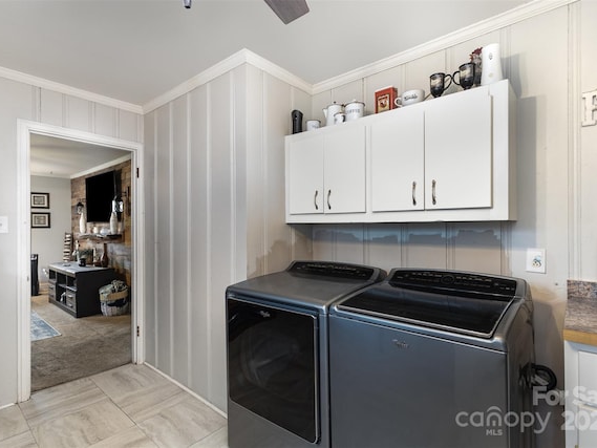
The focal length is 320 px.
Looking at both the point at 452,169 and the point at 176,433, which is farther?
the point at 176,433

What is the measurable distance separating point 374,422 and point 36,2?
2.54m

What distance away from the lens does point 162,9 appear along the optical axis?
165cm

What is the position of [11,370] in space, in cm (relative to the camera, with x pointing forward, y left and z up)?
(232, 207, -106)

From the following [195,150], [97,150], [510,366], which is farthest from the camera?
[97,150]

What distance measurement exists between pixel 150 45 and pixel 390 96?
151 centimetres

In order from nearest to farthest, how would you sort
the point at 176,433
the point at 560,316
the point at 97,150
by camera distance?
the point at 560,316 < the point at 176,433 < the point at 97,150

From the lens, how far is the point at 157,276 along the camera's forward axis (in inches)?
113

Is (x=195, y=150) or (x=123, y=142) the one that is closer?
(x=195, y=150)

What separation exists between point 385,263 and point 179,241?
1.63 meters

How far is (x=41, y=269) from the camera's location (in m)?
7.05

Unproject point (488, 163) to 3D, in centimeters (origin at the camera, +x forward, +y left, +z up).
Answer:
(143, -87, 28)

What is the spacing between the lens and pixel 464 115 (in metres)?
1.49

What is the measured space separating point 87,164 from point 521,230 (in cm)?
642

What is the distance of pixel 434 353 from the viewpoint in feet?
3.72

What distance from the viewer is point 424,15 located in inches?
65.6

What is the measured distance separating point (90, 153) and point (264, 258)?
13.6ft

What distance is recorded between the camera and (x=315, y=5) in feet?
5.27

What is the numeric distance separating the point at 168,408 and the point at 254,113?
218 cm

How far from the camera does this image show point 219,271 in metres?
2.24

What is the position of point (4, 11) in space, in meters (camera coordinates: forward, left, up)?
(1.66, 1.52, 1.10)

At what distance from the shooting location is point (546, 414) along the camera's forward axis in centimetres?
153

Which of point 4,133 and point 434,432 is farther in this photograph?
point 4,133
